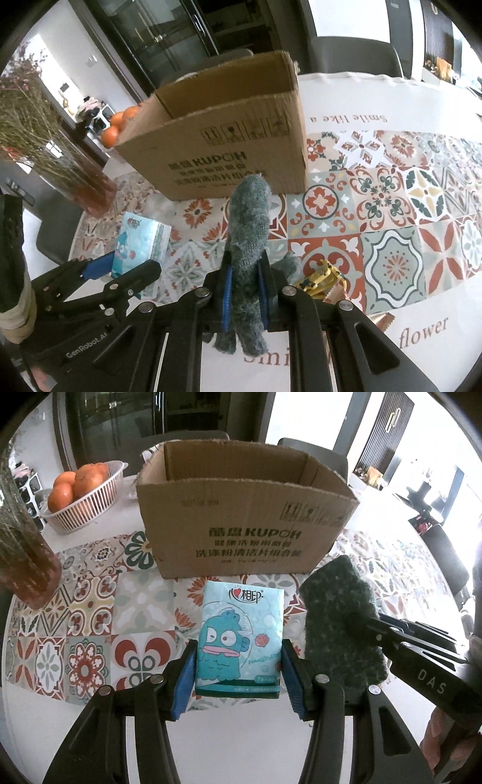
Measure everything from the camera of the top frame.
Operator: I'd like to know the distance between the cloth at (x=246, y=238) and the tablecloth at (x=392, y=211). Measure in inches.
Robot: 8.4
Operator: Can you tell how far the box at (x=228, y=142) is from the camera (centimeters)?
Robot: 17.6
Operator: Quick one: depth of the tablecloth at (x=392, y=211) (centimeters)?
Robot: 19.2
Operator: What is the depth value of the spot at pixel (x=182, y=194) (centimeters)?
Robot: 29.1
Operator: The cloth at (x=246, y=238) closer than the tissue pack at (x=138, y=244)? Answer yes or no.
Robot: yes
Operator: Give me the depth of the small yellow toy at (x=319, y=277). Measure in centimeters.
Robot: 16.5
